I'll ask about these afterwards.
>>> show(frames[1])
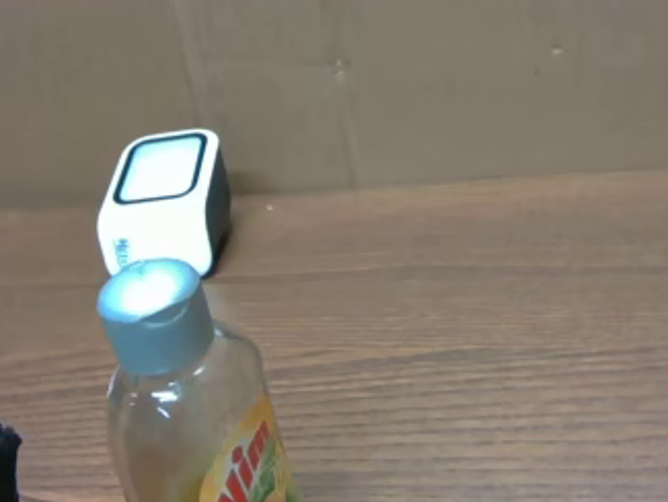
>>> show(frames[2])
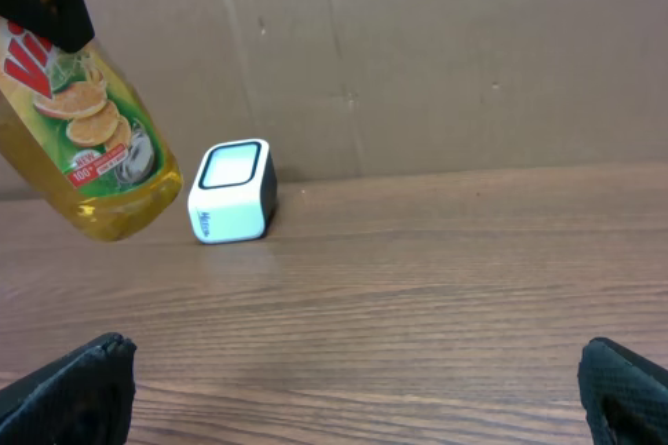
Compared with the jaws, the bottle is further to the left in the image.
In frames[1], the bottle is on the left.
